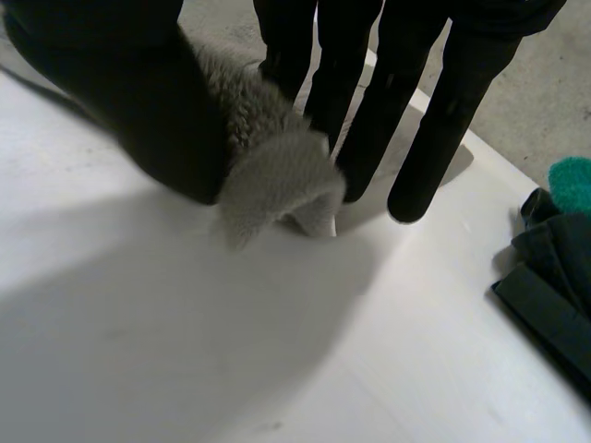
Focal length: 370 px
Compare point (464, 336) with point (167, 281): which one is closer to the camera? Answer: Point (167, 281).
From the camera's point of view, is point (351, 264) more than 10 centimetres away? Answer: Yep.
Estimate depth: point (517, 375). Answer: 16.0 centimetres.
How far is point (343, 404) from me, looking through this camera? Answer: 10.7 centimetres.
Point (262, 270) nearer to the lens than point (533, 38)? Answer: Yep.
